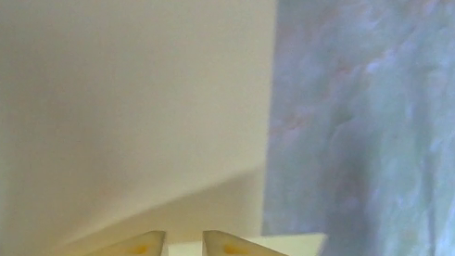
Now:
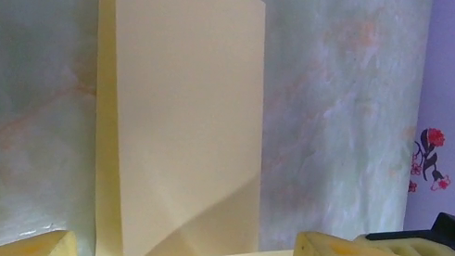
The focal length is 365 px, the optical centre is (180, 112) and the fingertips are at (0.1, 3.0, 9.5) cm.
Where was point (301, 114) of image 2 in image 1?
[330, 63]
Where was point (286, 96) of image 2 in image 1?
[305, 35]
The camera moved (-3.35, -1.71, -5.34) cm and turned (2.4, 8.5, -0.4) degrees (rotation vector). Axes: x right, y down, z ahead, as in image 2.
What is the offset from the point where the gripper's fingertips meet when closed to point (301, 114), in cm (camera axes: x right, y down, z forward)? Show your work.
In image 1: (330, 63)
Lens distortion: small
With the camera's turn undone = (330, 63) rotated by (-2.4, -8.5, 0.4) degrees = (270, 81)
Disparity in y = 81 − 114 = -33 px
Pixels from centre = 81 − 112 = -31 px
Depth = (focal length × move down − pixels from centre × move ahead) / disparity = (365 × (-1.71) − (-31) × (-5.34)) / (-33) = (-624.15 − 165.54) / (-33) = -789.69 / (-33) = 23.9 cm
Right of the camera = (x − centre x) × depth / focal length = (301 − 180) × 23.9 / 365 = 7.9 cm
Down from the camera = (y − centre y) × depth / focal length = (114 − 112) × 23.9 / 365 = 0.1 cm
From the fingertips = (right, down, depth) − fingertips = (7.9, 0.1, 23.9) − (0.1, 3.0, 9.5) = (7.8, -2.9, 14.4) cm
Would the fingertips close on that exact spot? no
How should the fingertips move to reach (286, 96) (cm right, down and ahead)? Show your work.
In image 1: (305, 35)
Lens distortion: small
With the camera's turn undone = (305, 35) rotated by (-2.4, -8.5, 0.4) degrees = (247, 54)
Disparity in y = 54 − 96 = -42 px
Pixels from centre = 54 − 112 = -58 px
Depth = (focal length × move down − pixels from centre × move ahead) / disparity = (365 × (-1.71) − (-58) × (-5.34)) / (-42) = (-624.15 − 309.72) / (-42) = -933.87 / (-42) = 22.2 cm
Right of the camera = (x − centre x) × depth / focal length = (286 − 180) × 22.2 / 365 = 6.4 cm
Down from the camera = (y − centre y) × depth / focal length = (96 − 112) × 22.2 / 365 = -1.0 cm
From the fingertips = (right, down, depth) − fingertips = (6.4, -1.0, 22.2) − (0.1, 3.0, 9.5) = (6.3, -4.0, 12.7) cm
Would the fingertips close on that exact spot? no
